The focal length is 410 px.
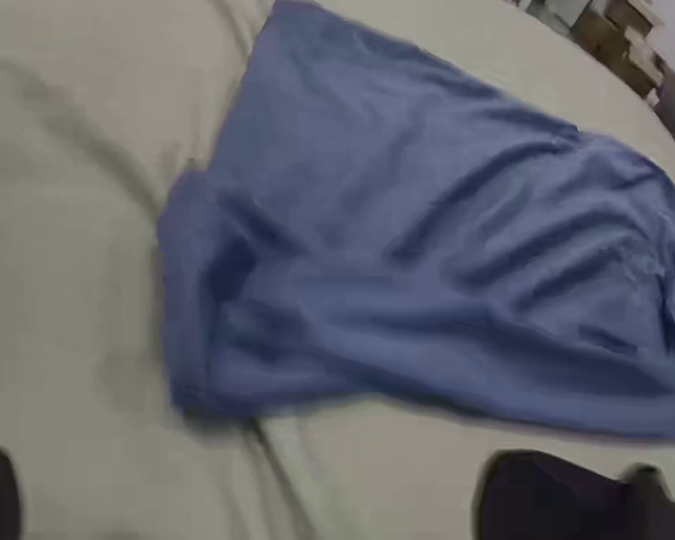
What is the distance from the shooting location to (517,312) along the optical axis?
227 mm

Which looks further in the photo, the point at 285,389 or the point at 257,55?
the point at 257,55

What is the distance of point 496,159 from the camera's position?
308 mm

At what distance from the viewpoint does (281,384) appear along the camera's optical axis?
155 mm

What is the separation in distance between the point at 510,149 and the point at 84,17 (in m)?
0.38

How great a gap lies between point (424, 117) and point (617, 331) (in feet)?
0.70

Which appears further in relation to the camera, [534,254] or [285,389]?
[534,254]

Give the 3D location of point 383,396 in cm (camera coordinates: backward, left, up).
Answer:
(-17.6, -2.1, -5.5)

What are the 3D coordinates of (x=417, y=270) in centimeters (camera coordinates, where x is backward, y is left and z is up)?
(-21.7, -4.2, 0.0)

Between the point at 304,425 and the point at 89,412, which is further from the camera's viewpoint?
the point at 304,425

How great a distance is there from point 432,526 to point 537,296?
0.493 feet

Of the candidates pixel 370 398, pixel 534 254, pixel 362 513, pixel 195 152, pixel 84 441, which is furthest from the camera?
pixel 534 254

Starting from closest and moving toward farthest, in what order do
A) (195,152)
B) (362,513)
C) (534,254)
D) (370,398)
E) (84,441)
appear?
(84,441)
(362,513)
(370,398)
(195,152)
(534,254)

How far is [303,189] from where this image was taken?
0.727 ft

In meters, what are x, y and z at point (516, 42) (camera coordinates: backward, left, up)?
(-0.602, -0.320, 0.372)

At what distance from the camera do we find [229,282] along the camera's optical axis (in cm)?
17.5

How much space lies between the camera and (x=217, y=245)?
0.18 meters

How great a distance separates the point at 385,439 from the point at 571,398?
0.431 ft

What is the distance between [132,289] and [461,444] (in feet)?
0.53

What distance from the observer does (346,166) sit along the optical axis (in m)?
0.24

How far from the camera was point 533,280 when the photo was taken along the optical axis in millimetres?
244

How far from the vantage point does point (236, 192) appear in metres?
0.20
